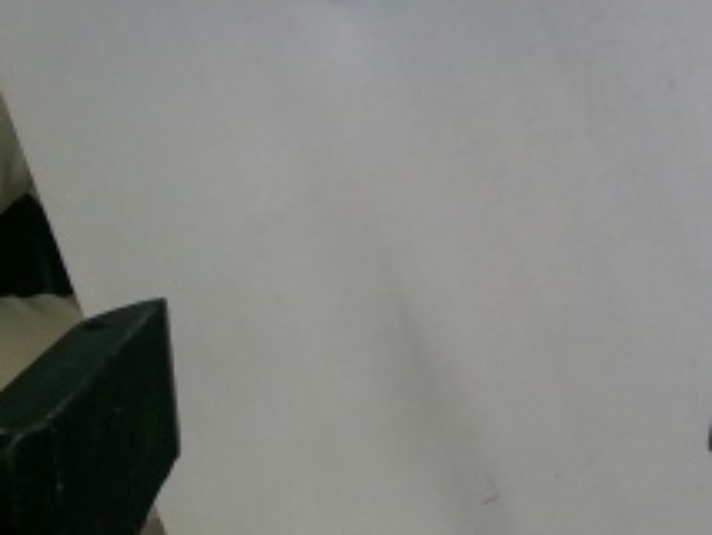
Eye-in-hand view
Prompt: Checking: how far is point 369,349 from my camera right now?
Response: 23.7 cm

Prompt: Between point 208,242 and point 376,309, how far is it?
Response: 6.1 cm

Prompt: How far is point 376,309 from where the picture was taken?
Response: 23.9 cm

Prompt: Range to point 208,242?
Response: 24.7 cm

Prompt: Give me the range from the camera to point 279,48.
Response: 25.7 cm

